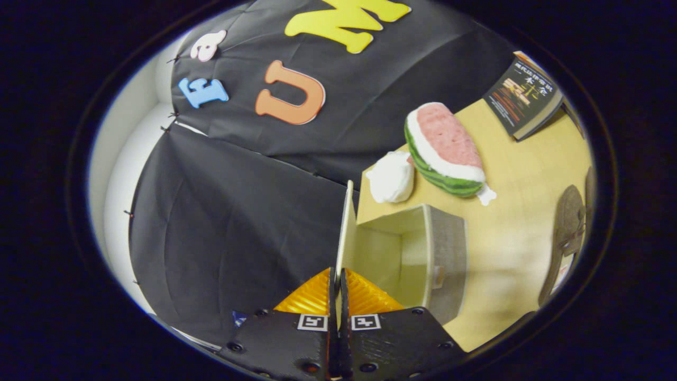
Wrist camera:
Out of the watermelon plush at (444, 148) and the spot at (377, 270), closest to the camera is the watermelon plush at (444, 148).
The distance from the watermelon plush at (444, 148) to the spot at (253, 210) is 0.972 metres.
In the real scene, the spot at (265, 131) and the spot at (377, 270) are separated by 0.905 metres, point to point.
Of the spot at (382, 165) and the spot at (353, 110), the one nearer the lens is the spot at (382, 165).
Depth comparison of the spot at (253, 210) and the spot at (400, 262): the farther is the spot at (253, 210).
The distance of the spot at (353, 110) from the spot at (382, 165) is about 0.323 metres.
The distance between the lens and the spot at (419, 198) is 0.475 metres.
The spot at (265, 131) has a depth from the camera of 0.811 metres.
